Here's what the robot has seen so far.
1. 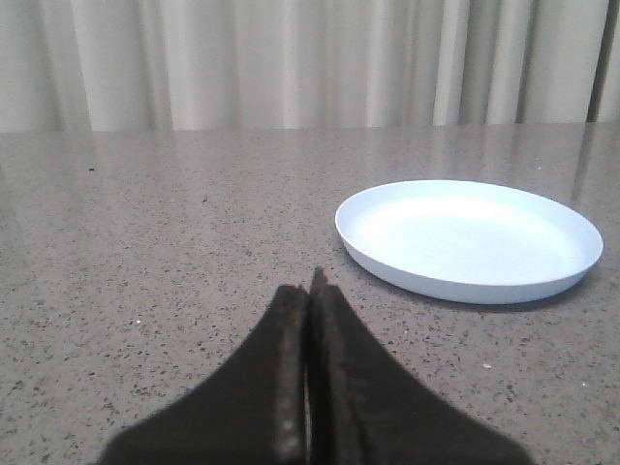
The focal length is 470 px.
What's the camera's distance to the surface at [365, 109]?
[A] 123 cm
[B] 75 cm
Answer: B
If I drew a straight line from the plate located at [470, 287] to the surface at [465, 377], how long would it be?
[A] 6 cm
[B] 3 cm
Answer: A
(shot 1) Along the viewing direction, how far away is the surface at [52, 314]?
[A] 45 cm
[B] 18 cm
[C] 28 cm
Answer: C
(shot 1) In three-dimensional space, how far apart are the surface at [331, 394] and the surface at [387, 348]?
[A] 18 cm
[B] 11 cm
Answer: A
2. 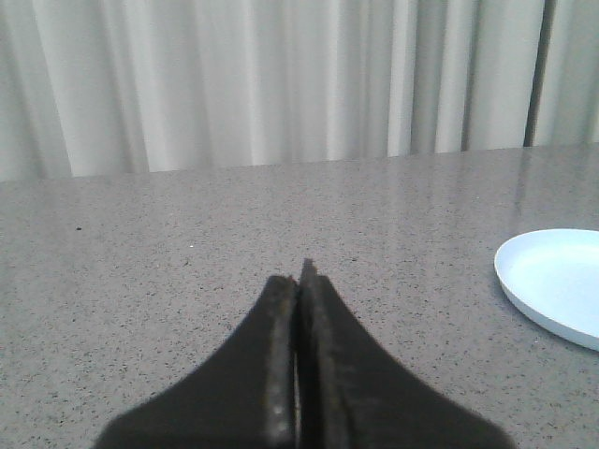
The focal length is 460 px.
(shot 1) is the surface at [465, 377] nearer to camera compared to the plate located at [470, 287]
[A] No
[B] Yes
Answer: B
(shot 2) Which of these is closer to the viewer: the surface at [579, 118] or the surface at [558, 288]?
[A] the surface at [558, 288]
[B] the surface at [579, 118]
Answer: A
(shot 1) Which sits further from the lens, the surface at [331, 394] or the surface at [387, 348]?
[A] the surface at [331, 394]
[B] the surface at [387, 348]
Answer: B
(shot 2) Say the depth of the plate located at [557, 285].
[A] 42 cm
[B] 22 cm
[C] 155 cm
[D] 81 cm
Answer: A
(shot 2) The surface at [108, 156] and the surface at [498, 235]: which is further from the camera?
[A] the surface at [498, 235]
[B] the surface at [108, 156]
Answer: B
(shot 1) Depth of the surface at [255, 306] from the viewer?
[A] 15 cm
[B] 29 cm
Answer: B
